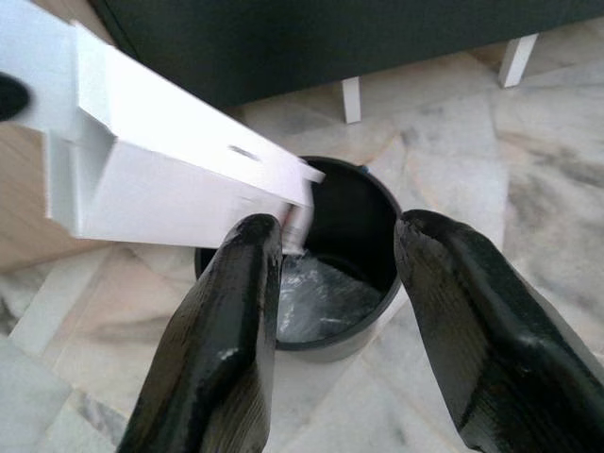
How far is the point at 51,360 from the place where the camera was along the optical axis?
2.597 ft

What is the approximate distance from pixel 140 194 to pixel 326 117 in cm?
78.2

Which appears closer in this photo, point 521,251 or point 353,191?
point 353,191

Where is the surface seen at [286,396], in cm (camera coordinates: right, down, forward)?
(-2.6, 30.6, 66.7)

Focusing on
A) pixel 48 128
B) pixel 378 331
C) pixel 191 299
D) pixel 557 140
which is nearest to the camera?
pixel 191 299

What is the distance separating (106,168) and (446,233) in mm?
199

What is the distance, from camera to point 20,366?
797 mm

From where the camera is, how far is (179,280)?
827 millimetres

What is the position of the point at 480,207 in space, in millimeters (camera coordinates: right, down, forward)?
(371, -31, 786)

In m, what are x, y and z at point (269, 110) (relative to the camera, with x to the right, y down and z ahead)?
(-0.084, -0.294, 1.010)

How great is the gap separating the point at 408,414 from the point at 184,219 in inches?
21.12

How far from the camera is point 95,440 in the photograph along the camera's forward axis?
69.3cm

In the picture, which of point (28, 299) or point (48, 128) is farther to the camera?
point (28, 299)

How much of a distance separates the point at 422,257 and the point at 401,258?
0.02 m

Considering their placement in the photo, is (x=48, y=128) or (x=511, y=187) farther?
(x=511, y=187)

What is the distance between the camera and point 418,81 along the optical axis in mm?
960

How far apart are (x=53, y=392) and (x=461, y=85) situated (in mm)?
1125

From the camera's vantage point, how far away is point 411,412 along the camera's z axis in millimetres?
623

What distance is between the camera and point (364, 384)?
2.148 ft

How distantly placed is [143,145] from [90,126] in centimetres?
3.1

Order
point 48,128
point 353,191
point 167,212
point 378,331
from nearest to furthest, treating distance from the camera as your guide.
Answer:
point 48,128 → point 167,212 → point 353,191 → point 378,331

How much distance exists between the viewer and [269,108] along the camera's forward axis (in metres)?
1.01

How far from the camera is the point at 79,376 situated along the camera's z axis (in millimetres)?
762
